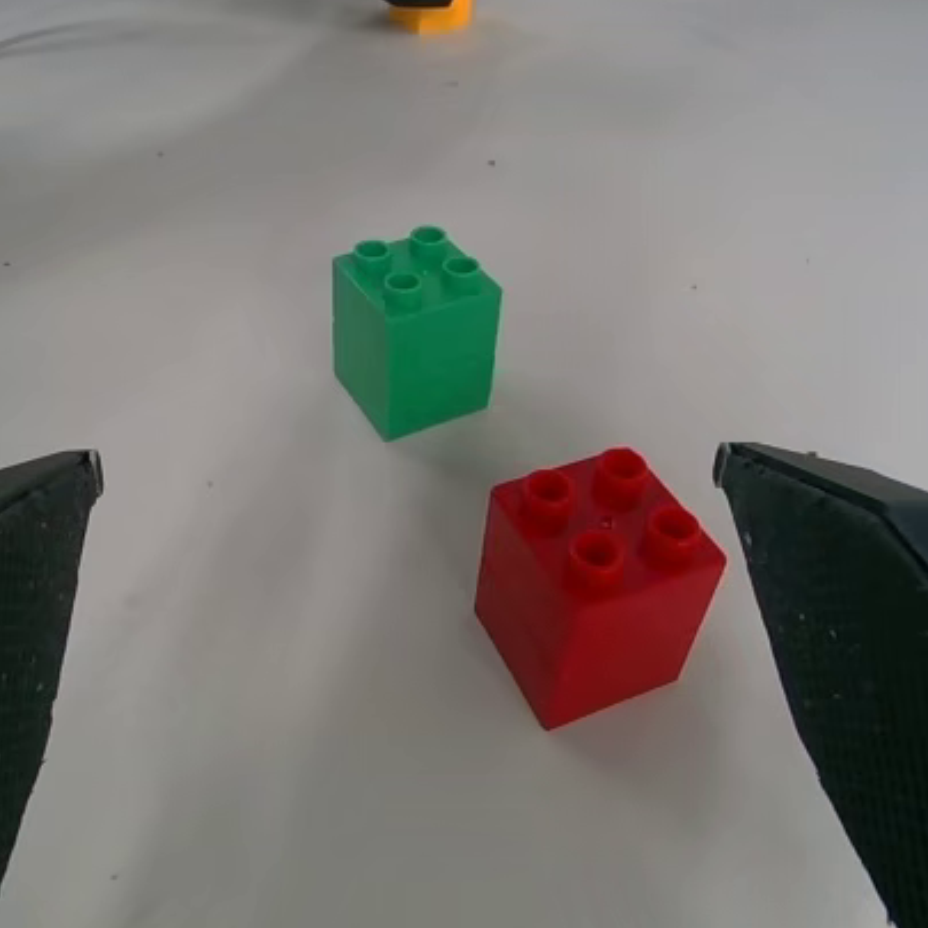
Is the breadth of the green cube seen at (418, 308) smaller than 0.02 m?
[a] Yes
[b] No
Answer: [b]
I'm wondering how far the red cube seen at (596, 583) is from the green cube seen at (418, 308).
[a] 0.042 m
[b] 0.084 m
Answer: [b]
